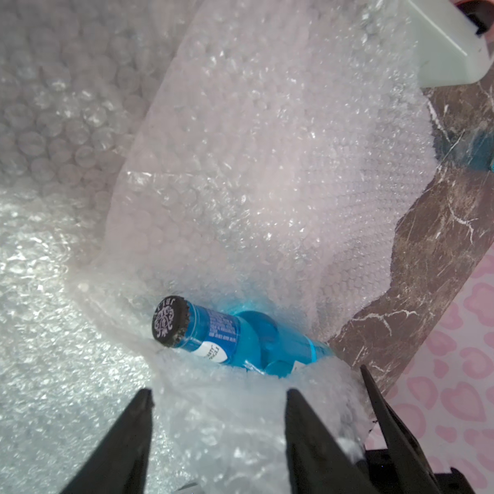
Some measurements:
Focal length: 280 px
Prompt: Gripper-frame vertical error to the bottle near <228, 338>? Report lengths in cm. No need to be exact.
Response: down by 4

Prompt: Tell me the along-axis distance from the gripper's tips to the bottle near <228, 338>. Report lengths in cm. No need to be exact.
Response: 7

